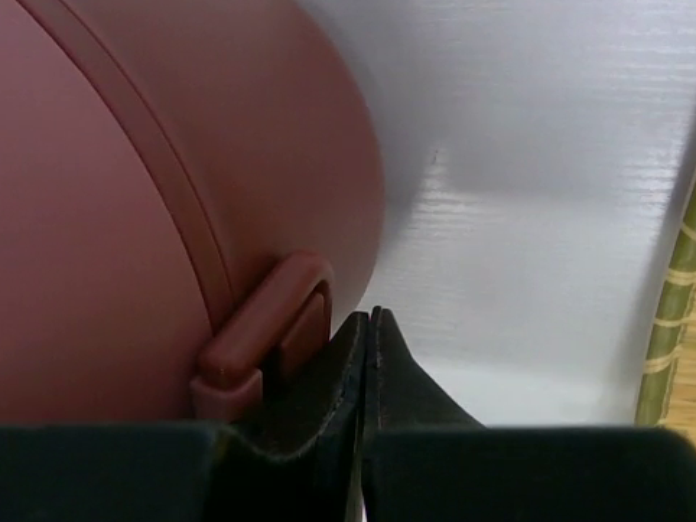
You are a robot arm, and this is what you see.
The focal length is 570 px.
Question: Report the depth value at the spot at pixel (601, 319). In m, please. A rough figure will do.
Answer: 0.19 m

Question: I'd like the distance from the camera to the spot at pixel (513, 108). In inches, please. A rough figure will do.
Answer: 7 in

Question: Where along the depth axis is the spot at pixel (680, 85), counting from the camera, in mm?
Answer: 151 mm

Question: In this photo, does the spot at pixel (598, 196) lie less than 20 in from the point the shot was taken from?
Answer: yes

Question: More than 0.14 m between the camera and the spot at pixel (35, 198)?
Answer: no

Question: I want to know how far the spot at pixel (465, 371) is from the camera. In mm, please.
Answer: 222 mm

